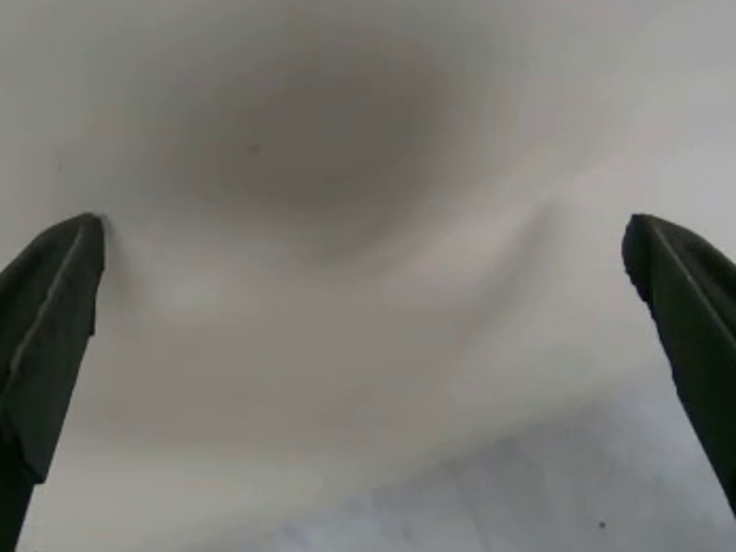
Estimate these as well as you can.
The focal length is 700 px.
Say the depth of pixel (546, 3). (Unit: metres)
0.112 m

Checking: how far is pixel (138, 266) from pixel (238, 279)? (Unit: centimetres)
2.5 cm

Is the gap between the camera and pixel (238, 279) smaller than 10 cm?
No

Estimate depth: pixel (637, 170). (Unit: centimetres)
17.8 cm

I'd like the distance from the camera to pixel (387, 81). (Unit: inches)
4.6 in

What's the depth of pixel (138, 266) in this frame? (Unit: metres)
0.141 m

